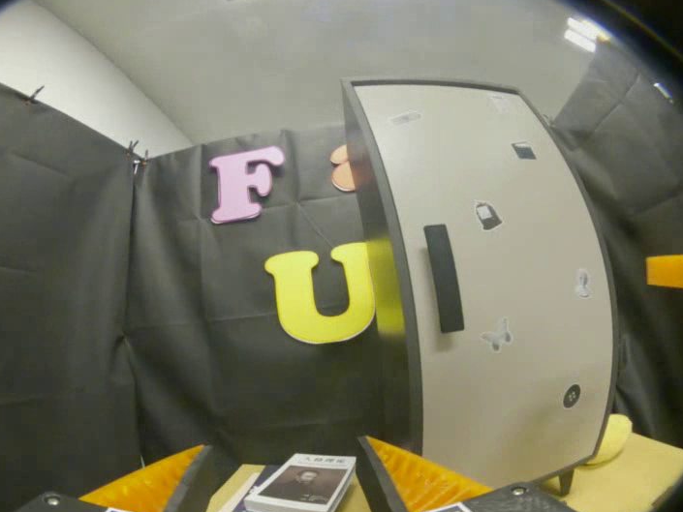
Point (250, 135) sits 45.7 inches from the camera.
Point (327, 171) sits deeper in the scene than point (418, 492), by 40.2 inches.
Between point (395, 346) and point (269, 122), the one closer to the camera is point (395, 346).
Measured from the camera, point (107, 233) is 32.1 inches away.
